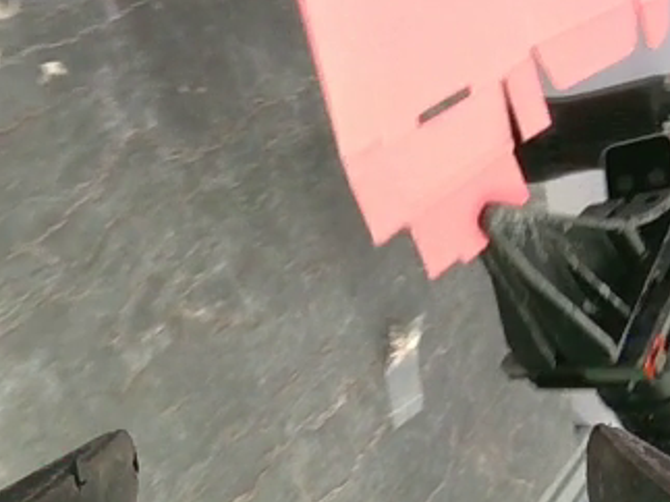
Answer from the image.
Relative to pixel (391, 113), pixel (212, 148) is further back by 0.093 m.
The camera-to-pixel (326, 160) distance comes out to 0.433 m.
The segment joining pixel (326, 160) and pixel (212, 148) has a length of 0.088 m.
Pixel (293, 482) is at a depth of 0.383 m.
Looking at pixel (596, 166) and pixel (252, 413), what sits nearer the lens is pixel (252, 413).
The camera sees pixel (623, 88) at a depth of 0.586 m.
